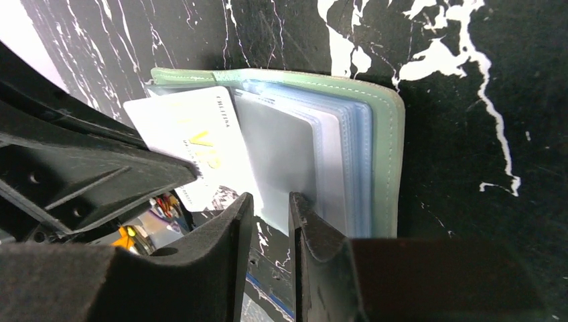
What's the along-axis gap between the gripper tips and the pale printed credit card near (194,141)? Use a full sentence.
Along where the gripper points, the separation between its tips and the pale printed credit card near (194,141) is 2.9 centimetres.

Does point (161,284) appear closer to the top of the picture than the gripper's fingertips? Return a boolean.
False.

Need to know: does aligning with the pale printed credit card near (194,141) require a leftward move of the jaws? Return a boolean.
true

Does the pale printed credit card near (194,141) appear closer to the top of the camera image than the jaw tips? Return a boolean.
True.

